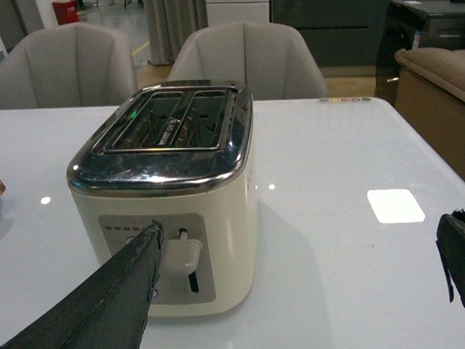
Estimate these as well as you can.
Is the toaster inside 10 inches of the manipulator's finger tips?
yes

